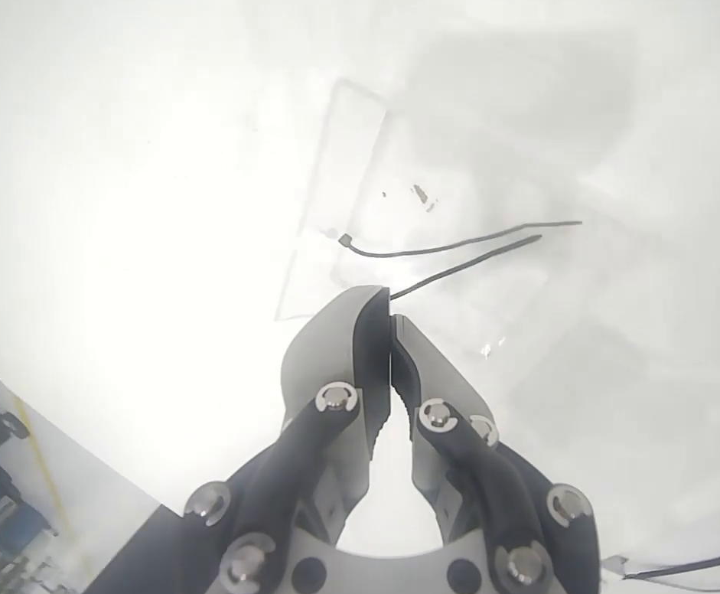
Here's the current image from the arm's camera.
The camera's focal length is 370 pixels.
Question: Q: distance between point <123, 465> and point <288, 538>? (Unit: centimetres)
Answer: 47.5 cm

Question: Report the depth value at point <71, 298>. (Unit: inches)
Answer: 11.6 in

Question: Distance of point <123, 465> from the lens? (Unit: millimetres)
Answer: 422 mm

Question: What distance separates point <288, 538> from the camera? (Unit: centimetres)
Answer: 5.9 cm

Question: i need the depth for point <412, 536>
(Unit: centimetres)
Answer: 25.8 cm

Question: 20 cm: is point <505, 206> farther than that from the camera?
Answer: no

